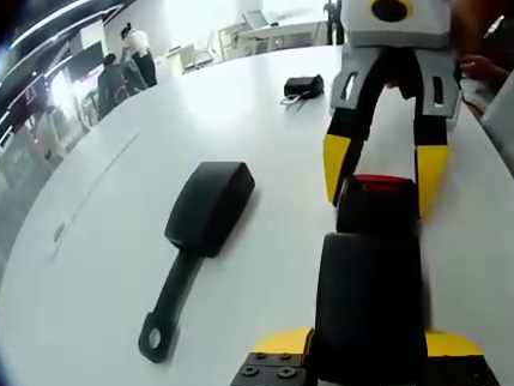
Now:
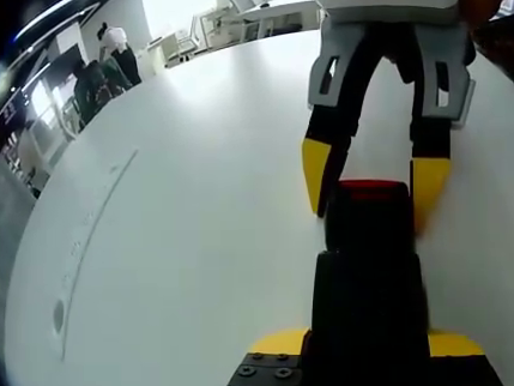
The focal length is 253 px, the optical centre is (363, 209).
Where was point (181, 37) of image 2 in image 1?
[199, 48]
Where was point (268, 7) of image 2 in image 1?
[279, 26]
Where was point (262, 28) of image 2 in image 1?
[271, 46]
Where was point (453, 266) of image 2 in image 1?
[286, 179]
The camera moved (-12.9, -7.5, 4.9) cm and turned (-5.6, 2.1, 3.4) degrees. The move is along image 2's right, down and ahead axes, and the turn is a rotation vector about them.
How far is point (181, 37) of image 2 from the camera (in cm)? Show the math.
Same point in image 1: (199, 48)
Lens distortion: too large to triangulate
Depth: about 252.4 cm
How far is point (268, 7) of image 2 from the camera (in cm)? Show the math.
Same point in image 1: (279, 26)
Lens distortion: too large to triangulate
Depth: about 132.5 cm
